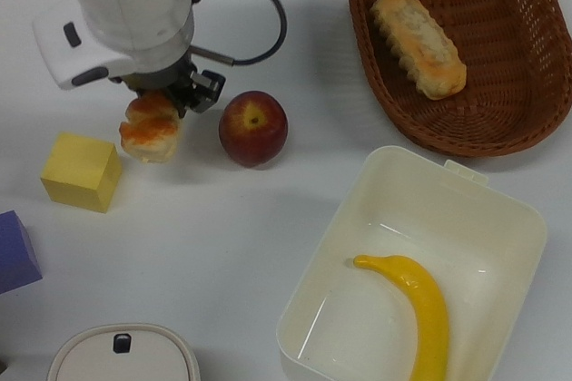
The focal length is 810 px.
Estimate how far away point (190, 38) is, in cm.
67.6
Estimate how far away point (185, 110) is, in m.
0.848
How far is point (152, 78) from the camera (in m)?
0.709
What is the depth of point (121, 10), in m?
0.569
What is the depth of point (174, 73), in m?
0.718
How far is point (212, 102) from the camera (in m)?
0.775
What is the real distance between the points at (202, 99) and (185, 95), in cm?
4.7
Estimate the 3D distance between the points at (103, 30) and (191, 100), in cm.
20.2
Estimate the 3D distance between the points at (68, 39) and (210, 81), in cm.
15.6
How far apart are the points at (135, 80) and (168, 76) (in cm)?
2.9
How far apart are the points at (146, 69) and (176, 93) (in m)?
0.119
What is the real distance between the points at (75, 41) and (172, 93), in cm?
14.7
